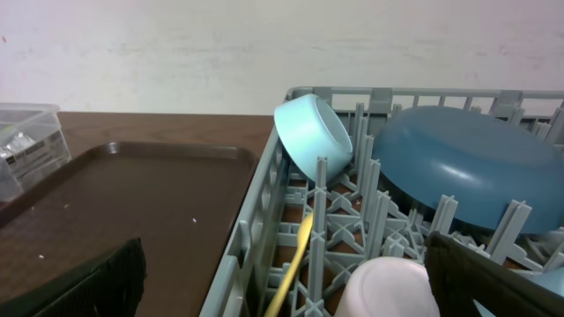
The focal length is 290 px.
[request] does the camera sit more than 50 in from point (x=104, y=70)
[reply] no
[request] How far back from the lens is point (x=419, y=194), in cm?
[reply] 27.2 cm
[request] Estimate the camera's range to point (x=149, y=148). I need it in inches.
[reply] 19.8 in
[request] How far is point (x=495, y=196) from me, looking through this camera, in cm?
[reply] 24.3 cm
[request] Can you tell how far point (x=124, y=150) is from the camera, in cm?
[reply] 50.3 cm
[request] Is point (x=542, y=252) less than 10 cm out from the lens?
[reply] no
